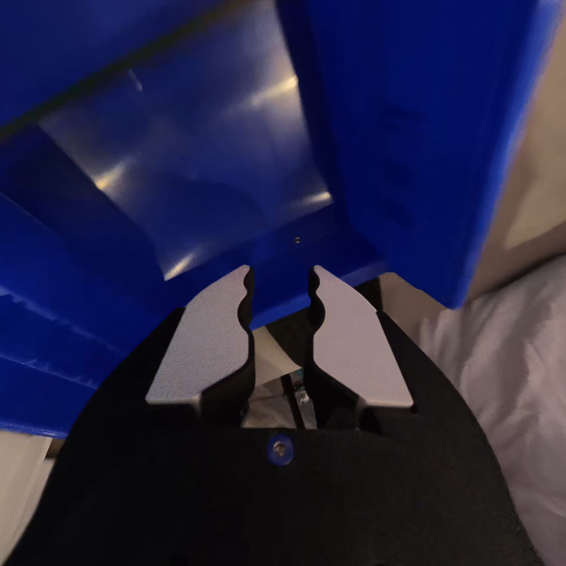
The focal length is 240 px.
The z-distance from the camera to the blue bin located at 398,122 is 9 centimetres.
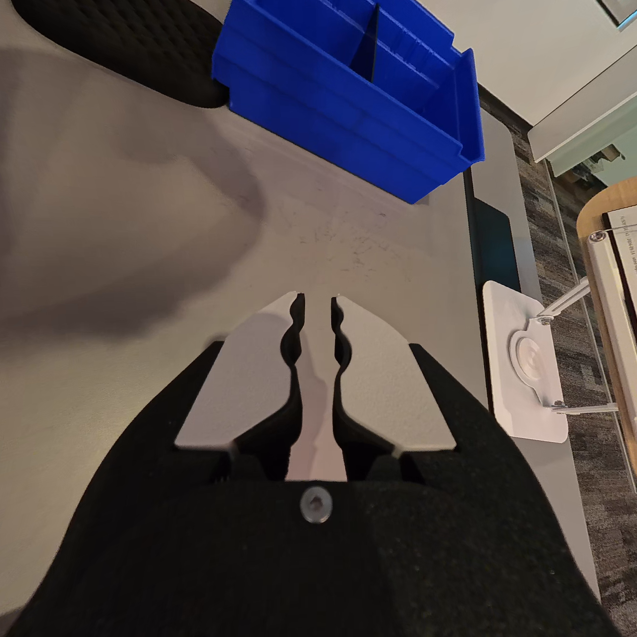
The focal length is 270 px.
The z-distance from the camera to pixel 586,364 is 195 centimetres.
